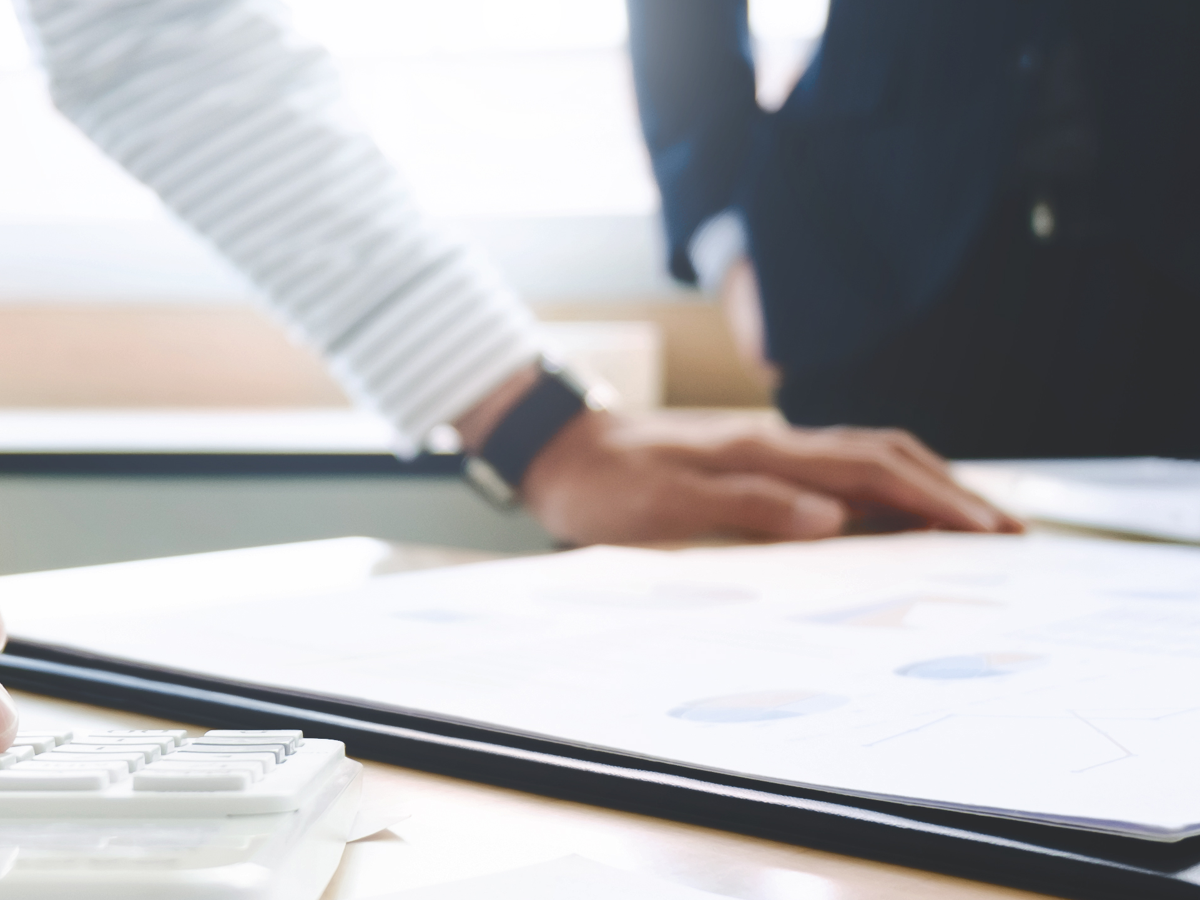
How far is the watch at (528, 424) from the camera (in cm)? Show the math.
Edges: (571, 369), (482, 497)
True size ≈ 5.7 cm
Size in pixels = sqrt((571 - 482)^2 + (497 - 369)^2) = 156 px
Focal length ≈ 2290 px
Distance = focal length * true size / size in pixels = 2290 * 5.7 / 156 = 83.7 cm
